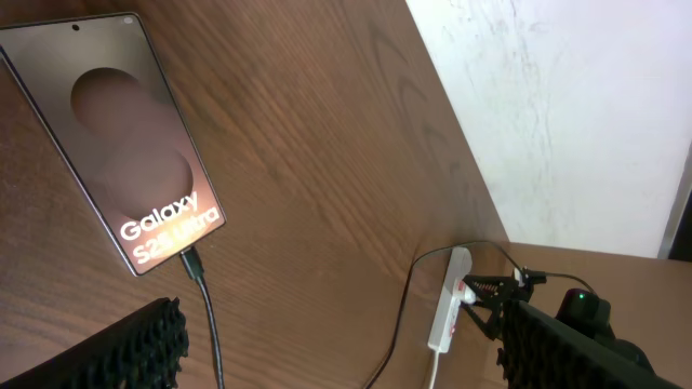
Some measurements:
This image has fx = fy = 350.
Left or right: which way must the jaws travel to line up with the phone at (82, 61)?
Options: right | left
left
How far vertically does the phone sit from the gripper's forward line, in the gripper's own frame?
Options: down 2.1 inches | up 2.1 inches
up 2.1 inches
Moving forward 3.1 inches along where it's aimed, does the hand stay short of the phone?
Options: No | Yes
Yes
